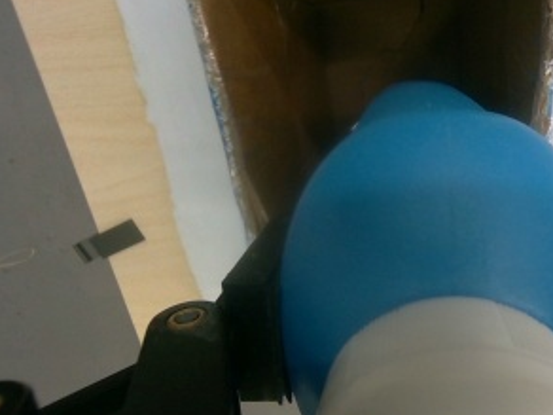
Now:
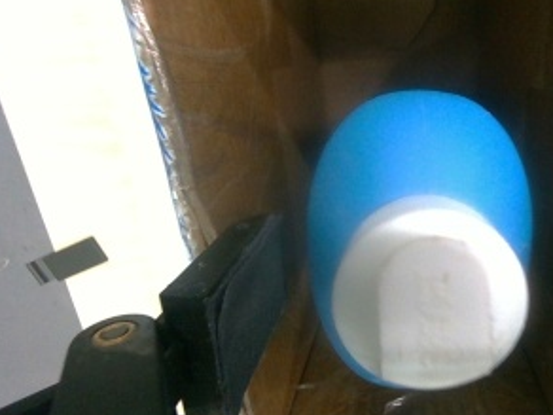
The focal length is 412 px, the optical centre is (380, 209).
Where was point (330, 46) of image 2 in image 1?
[332, 49]
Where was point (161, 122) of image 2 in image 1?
[224, 124]
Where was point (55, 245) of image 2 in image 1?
[99, 227]
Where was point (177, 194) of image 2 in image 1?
[234, 172]
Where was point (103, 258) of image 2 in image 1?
[140, 238]
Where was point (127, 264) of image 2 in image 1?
[163, 242]
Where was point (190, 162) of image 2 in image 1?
[242, 150]
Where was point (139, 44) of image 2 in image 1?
[209, 73]
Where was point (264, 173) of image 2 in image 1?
[286, 158]
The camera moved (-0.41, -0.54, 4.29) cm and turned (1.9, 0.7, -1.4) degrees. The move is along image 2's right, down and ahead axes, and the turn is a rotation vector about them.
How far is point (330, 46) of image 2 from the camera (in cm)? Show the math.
In image 1: (332, 49)
Lens distortion: small
Corrected for the turn = (332, 49) rotated by (-1.9, -0.7, 1.4) degrees = (331, 63)
Parallax in y = 63 - 46 = 17 px
Pixels from centre = 63 - 209 = -146 px
Depth = (focal length · move down - pixels from centre · move ahead) / parallax = (412 · (-0.54) - (-146) · 4.29) / 17 = (-222.48 - (-626.34)) / 17 = 403.86 / 17 = 23.8 cm
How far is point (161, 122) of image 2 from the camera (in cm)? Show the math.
In image 1: (224, 124)
Lens distortion: small
Corrected for the turn = (224, 124) rotated by (-1.9, -0.7, 1.4) degrees = (221, 134)
Parallax in x = 221 - 161 = 60 px
Pixels from centre = 221 - 380 = -159 px
Depth = (focal length · move right - pixels from centre · move ahead) / parallax = (412 · (-0.41) - (-159) · 4.29) / 60 = (-168.92 - (-682.11)) / 60 = 513.19 / 60 = 8.6 cm
